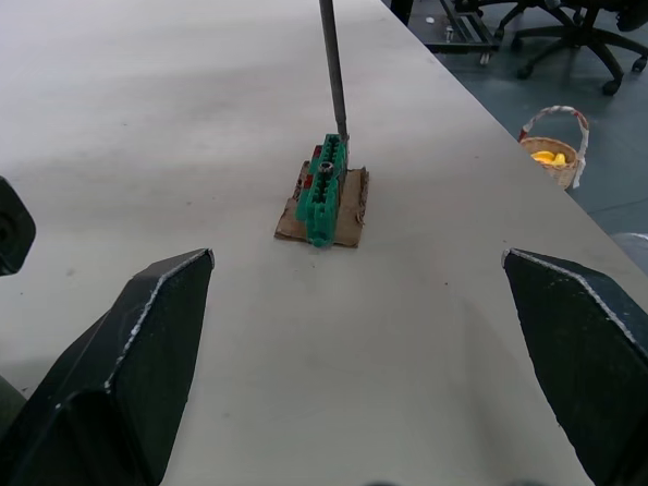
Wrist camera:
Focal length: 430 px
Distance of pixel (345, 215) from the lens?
14.5 centimetres.
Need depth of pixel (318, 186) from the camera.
13.6 centimetres.
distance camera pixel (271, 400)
10.1 centimetres.
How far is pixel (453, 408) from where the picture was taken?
9.8 centimetres.
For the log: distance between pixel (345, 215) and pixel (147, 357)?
9.0 centimetres.
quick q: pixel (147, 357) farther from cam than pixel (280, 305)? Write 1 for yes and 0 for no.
0
